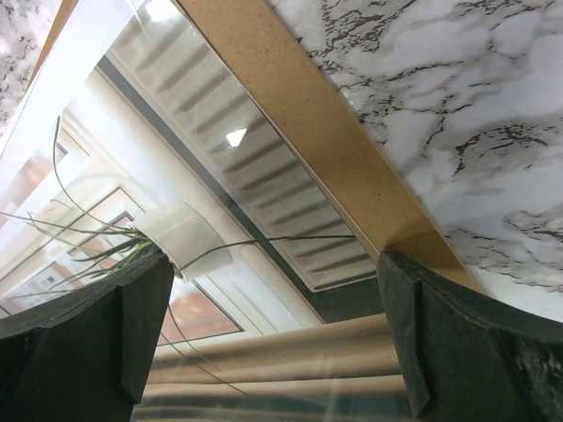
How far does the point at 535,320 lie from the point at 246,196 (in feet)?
0.356

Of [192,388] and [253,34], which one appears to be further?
[192,388]

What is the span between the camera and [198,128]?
14.2 centimetres

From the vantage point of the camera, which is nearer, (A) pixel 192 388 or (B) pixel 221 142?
(B) pixel 221 142

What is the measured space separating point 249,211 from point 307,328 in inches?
3.11

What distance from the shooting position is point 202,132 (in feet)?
0.470

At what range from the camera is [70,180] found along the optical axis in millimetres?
198

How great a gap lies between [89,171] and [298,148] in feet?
0.382

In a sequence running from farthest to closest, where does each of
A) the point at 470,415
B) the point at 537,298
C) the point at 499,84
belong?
the point at 537,298, the point at 499,84, the point at 470,415

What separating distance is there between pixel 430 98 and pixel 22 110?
18.8cm

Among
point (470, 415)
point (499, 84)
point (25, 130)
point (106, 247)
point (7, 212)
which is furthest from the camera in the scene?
point (7, 212)

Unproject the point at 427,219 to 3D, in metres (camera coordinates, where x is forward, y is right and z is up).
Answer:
(0.134, 0.054, -0.003)

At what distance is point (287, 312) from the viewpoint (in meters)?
0.196

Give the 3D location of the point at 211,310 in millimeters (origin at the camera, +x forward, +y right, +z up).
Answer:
(225, -43, -61)

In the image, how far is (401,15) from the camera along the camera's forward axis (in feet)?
0.321

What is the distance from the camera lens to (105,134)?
165 mm

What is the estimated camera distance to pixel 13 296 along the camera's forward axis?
0.344m

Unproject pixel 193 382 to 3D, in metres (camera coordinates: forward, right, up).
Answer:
(0.293, -0.070, -0.137)

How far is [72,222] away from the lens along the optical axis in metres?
0.223

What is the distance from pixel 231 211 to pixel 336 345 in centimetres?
9.6

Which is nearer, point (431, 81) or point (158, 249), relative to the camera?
point (431, 81)

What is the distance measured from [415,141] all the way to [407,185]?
0.69 inches

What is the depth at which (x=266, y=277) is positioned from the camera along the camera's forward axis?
0.185 metres
